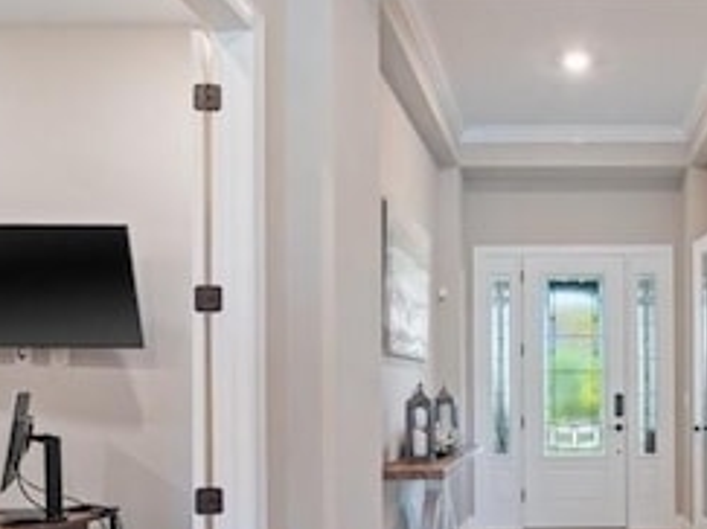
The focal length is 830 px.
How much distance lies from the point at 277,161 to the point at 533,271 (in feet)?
13.7

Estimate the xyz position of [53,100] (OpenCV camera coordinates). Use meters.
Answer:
(-1.21, -0.67, 4.26)

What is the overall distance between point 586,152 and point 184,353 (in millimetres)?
3548

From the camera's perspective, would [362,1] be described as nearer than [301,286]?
No

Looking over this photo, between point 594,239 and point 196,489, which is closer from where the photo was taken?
point 196,489

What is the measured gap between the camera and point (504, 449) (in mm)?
6656

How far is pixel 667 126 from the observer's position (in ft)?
19.5

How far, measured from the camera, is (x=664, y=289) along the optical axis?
6.46m

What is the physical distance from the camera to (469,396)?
6.67 metres

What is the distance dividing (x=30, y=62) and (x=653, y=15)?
288 cm

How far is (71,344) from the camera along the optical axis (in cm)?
393

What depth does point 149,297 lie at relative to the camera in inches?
159

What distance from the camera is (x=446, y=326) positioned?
21.6 feet

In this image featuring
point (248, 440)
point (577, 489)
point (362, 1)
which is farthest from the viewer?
point (577, 489)

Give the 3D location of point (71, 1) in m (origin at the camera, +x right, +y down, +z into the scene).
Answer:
(-1.06, -1.03, 4.05)

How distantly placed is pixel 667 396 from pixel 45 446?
4.52 m

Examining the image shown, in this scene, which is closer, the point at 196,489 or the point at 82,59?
the point at 196,489

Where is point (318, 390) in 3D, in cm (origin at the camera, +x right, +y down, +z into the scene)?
(-10, 43, 291)

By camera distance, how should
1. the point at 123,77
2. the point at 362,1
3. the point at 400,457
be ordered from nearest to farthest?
the point at 362,1, the point at 123,77, the point at 400,457

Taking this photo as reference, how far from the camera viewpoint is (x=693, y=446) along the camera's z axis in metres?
5.76

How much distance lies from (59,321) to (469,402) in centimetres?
354

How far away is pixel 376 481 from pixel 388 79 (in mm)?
2422

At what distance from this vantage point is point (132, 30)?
13.9 feet
